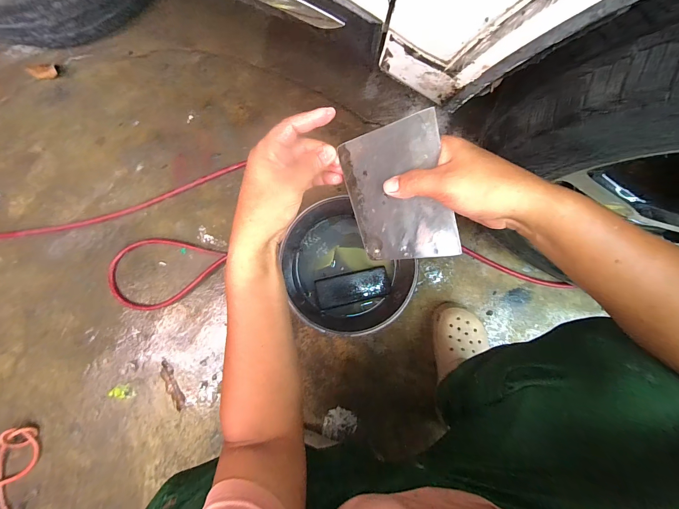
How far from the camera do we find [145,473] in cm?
73.0

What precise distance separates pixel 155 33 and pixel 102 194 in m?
0.41

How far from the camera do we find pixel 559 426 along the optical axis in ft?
0.98

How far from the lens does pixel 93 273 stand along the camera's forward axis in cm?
73.9

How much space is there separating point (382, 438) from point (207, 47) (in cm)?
104.3

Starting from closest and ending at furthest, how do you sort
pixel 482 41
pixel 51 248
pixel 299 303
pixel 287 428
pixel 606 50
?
pixel 482 41 < pixel 606 50 < pixel 287 428 < pixel 299 303 < pixel 51 248

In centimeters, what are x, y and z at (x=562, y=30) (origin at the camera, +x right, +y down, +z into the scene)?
(13.4, -13.4, 18.0)

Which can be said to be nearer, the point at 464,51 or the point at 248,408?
the point at 464,51

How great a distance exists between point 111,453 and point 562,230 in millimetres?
1020

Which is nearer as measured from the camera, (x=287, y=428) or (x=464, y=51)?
(x=464, y=51)

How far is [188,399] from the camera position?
0.72 metres

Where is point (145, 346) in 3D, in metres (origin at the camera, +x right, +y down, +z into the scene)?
(-0.464, 0.221, 0.723)

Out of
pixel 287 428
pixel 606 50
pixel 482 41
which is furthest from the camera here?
pixel 287 428

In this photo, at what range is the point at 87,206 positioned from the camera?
742 millimetres

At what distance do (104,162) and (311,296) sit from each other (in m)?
0.63

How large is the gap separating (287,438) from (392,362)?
0.42m

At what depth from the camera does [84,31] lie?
685mm

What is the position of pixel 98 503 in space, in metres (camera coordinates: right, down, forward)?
(-0.588, 0.609, 0.737)

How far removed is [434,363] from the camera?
70.8 centimetres

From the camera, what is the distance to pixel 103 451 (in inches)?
28.90

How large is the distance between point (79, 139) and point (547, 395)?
1.04 metres

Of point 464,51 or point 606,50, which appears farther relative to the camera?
point 606,50

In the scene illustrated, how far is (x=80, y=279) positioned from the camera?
2.396 ft
